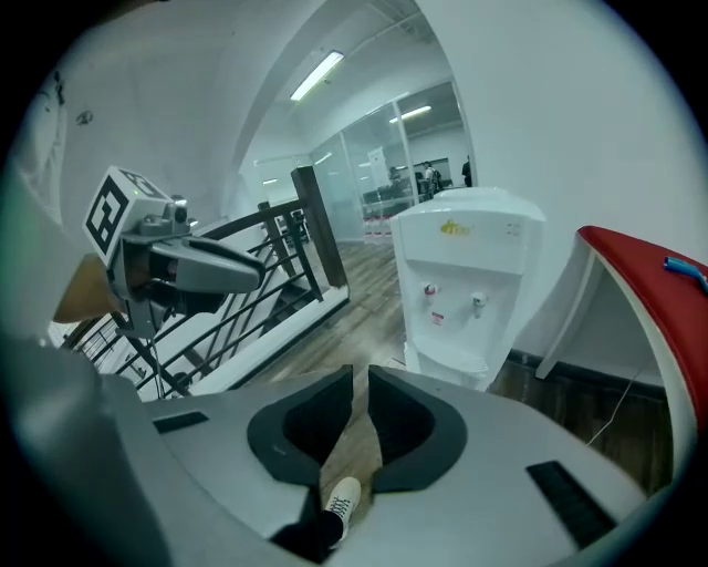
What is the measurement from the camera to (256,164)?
2.694 m

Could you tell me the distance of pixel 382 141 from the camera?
87.24 inches

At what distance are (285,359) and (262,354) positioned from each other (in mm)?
193

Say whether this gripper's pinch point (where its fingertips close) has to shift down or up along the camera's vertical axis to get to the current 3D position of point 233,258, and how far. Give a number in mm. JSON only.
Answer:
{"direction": "up", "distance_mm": 82}

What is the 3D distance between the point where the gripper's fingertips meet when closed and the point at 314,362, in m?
1.130

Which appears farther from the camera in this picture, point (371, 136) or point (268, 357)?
point (371, 136)

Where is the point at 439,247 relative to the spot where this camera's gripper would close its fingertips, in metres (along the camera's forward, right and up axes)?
(0.199, 0.165, 0.131)

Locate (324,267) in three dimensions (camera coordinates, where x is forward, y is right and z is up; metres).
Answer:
(1.638, -0.342, 0.194)

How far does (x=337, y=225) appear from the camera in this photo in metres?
3.785

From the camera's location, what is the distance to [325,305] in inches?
60.98

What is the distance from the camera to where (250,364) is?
3.527 ft

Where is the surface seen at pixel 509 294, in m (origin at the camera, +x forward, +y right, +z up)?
(0.253, 0.284, -0.013)

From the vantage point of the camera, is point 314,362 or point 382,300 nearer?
point 314,362

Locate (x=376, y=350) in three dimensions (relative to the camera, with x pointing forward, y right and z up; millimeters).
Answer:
(1063, 116, -420)

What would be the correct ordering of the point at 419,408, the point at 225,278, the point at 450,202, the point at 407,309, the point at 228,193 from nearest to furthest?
the point at 419,408 → the point at 225,278 → the point at 450,202 → the point at 407,309 → the point at 228,193

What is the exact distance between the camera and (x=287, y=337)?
127.8cm

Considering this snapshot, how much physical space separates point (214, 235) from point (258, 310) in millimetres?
1801

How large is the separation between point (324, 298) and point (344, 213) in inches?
99.81

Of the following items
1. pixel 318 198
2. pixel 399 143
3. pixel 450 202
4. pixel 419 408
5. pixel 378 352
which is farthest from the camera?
pixel 399 143

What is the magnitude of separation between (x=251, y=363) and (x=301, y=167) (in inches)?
62.83

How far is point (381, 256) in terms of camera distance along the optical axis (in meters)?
2.474

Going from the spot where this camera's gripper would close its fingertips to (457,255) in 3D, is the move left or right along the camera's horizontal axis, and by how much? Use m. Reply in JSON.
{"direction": "right", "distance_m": 0.192}

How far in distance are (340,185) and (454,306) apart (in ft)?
11.844

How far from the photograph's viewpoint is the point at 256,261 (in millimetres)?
151

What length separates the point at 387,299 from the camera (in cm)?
151.7

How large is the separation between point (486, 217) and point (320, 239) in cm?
138.6
